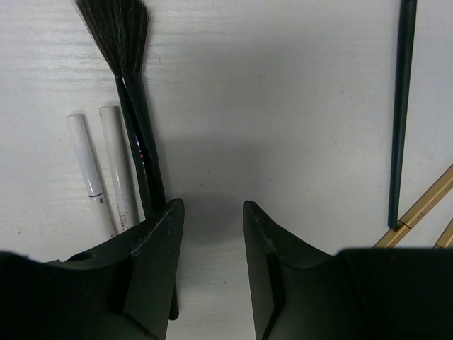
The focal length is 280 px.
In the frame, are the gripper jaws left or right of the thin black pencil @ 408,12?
left
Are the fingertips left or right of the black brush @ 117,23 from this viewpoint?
right
